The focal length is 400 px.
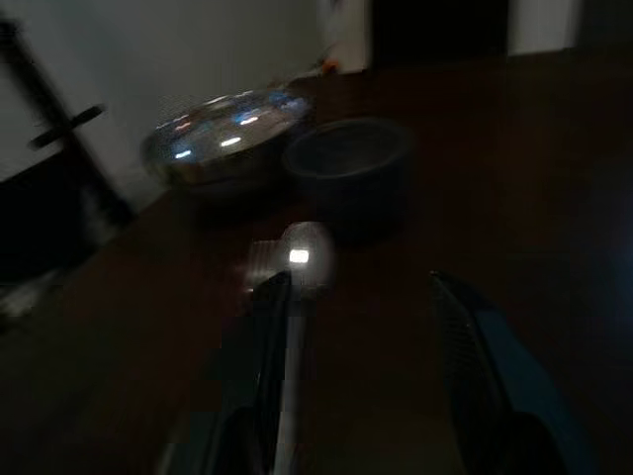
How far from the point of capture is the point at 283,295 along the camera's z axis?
0.097 metres

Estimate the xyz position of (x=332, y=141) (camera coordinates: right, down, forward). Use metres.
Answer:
(0.013, -0.073, 0.326)

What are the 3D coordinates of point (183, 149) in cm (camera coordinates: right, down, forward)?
(-12.4, -7.6, 37.6)

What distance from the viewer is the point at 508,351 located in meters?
0.075

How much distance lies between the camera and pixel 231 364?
73 millimetres

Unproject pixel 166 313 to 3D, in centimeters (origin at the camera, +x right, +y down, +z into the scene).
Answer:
(-10.2, 5.6, 27.4)

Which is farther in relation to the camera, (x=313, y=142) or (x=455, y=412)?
(x=313, y=142)

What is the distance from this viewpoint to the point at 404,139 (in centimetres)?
28.4

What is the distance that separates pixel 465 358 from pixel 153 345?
0.219m

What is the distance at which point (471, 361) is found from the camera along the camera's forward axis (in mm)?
79

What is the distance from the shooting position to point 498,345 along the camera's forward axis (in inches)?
3.00

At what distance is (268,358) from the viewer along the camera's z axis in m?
0.075

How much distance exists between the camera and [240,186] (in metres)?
0.346

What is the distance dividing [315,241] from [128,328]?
0.145 m

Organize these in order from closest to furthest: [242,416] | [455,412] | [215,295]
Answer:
[242,416] → [455,412] → [215,295]

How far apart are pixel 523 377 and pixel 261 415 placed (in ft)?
0.152

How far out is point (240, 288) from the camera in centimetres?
27.2

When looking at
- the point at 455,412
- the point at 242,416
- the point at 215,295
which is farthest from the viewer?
the point at 215,295

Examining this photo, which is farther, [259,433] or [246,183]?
[246,183]

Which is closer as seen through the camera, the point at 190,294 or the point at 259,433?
the point at 259,433

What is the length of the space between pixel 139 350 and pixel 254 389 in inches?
8.41

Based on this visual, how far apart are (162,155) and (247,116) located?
104 mm
